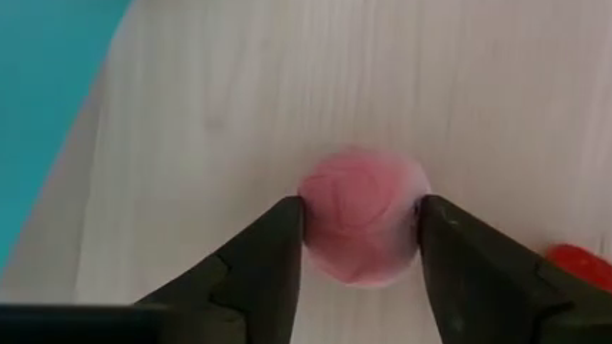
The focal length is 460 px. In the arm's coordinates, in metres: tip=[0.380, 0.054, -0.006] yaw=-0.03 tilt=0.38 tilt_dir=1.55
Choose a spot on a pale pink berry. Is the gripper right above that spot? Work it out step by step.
Pale pink berry: at (357, 217)
Going straight down, the gripper lands at: (363, 220)
Gap right in the picture ≈ -0.002 m
Gap up in the picture ≈ 0.002 m
Picture right, in the arm's axes = (cos(yaw), sin(yaw)) = (cos(-0.03), sin(-0.03)) = (1.000, -0.030)
Picture up, in the arm's axes = (-sin(yaw), cos(yaw)) = (0.030, 1.000)
Move = gap right × picture right + gap up × picture up = -0.002 × (1.000, -0.030) + 0.002 × (0.030, 1.000) = (-0.002, 0.002) m
Target = tip + move = (0.380, 0.054) + (-0.002, 0.002) = (0.378, 0.056) m
Distance to move = √((-0.002)² + 0.002²) = 0.003 m
Lined up (within 0.02 m)? 0.003 < 0.02, so yes
